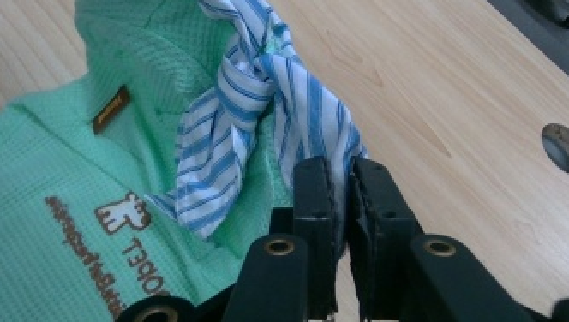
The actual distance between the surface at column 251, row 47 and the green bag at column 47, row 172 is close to 0.146 m.
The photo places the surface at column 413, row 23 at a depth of 0.317 m.
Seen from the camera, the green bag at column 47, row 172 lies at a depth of 0.190 m.
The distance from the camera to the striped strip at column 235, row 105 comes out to 0.105 m.
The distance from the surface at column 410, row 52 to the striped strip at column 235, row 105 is 0.238 m.
